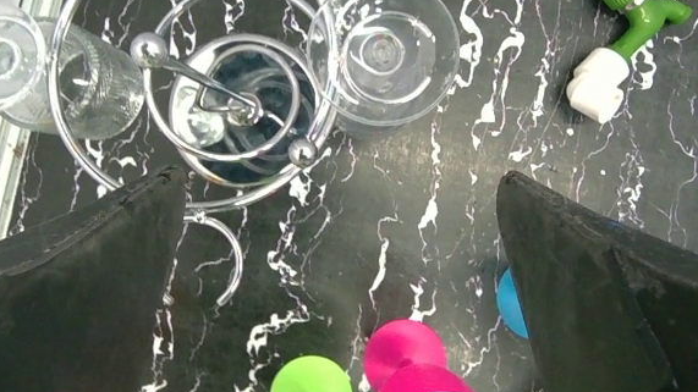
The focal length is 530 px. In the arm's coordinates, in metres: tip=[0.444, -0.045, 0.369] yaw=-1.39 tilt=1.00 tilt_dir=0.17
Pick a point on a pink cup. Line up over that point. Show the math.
Pink cup: at (405, 344)
Spot straight below the gripper: (334, 183)
Error right in the picture ≈ 0.065 m
Error up in the picture ≈ -0.145 m
Picture right, in the arm's axes = (cos(yaw), sin(yaw)) = (cos(-1.39), sin(-1.39)) = (0.180, -0.984)
Picture up, in the arm's axes = (-sin(yaw), cos(yaw)) = (0.984, 0.180)
Move = error right × picture right + error up × picture up = 0.065 × (0.180, -0.984) + (-0.145) × (0.984, 0.180) = (-0.131, -0.090) m
Target = tip + move = (0.444, -0.045) + (-0.131, -0.090) = (0.313, -0.135) m
Length of the move = √((-0.131)² + (-0.090)²) = 0.159 m
Lined up before moving (within 0.02 m)? 0.159 ≥ 0.02, so no
